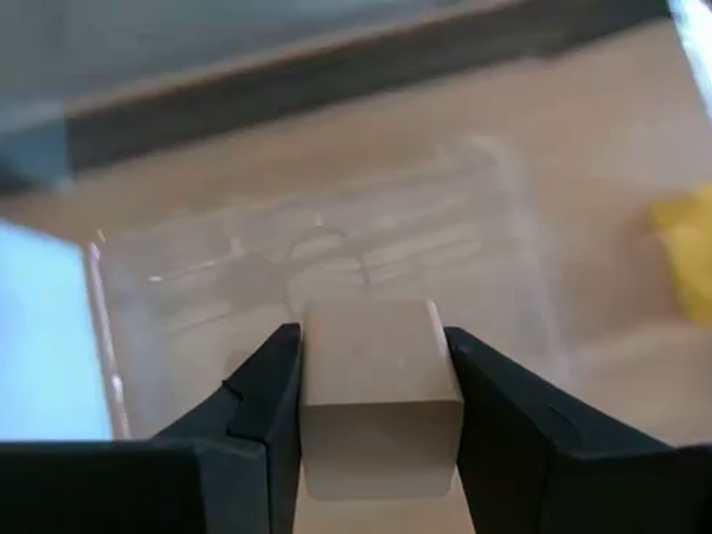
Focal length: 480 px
Does the tan block at pixel (x=373, y=389) or the surface at (x=218, y=352) sit farther from the camera?
1: the tan block at pixel (x=373, y=389)
2: the surface at (x=218, y=352)
Answer: 2
How far from the camera would you say the surface at (x=387, y=358) is?
1: 0.02m
2: 0.05m
3: 0.09m
Answer: 3
please estimate depth for the surface at (x=525, y=281)
1: 0.06m
2: 0.11m
3: 0.23m
Answer: 3
Distance of the surface at (x=605, y=123) relative to the tan block at pixel (x=373, y=389)?
1: 0.22m
2: 0.38m
Answer: 1
